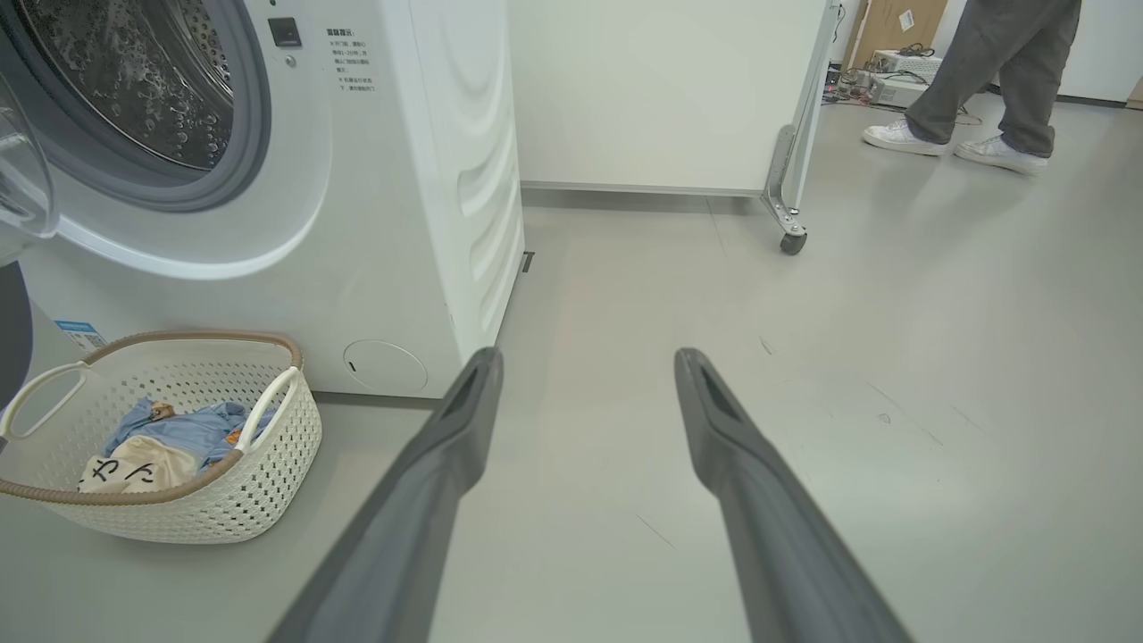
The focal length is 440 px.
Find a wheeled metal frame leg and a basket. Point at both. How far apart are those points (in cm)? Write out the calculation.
Wheeled metal frame leg: at (783, 212), depth ≈ 102.2 cm
Basket: at (196, 369), depth ≈ 58.3 cm
Gap across the image ≈ 107.2 cm
Depth gap = 102.2 - 58.3 = 43.9 cm
Total distance = √(gap across the image² + depth gap²) = √(107.2² + 43.9²) = 115.8 cm
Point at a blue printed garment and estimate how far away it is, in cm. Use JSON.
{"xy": [200, 431], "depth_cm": 53.1}
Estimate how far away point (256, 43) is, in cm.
36.7
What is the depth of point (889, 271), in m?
0.935
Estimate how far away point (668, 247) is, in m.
1.019
